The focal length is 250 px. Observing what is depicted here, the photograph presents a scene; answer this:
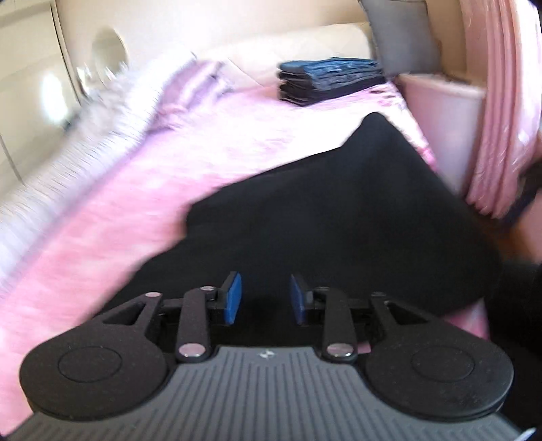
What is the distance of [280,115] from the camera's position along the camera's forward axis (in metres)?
0.648

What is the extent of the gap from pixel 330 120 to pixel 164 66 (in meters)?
0.706

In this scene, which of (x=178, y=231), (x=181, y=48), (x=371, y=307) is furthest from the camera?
(x=181, y=48)

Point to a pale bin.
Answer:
(447,119)

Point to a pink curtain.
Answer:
(501, 102)

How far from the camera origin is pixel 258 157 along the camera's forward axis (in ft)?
1.531

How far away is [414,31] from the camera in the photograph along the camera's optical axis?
76.6 cm

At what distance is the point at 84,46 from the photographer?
1156mm

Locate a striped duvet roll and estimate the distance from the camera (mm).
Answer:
[68,163], 579 mm

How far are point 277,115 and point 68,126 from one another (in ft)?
5.065

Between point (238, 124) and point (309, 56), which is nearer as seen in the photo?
point (238, 124)

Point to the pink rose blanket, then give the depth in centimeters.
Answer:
[163,176], 52.1 centimeters

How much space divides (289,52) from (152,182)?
0.783 metres

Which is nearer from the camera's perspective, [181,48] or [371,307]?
[371,307]

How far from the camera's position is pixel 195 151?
58.8 cm

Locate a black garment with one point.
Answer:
(339, 221)

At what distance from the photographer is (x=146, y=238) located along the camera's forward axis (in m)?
0.356

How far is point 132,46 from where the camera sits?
1.121 m

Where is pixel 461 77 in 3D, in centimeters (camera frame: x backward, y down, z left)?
(-69.9, -58.9, -82.0)

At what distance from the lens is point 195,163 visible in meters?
0.532

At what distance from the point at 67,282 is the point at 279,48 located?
106.6 centimetres

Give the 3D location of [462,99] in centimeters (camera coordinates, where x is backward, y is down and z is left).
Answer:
(-64.9, -43.6, -72.7)
